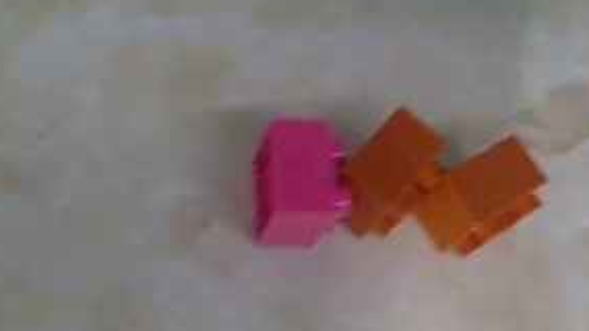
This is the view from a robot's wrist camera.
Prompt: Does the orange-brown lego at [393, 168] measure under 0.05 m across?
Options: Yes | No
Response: Yes

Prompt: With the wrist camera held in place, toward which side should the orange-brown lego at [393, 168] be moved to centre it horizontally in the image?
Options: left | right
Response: left

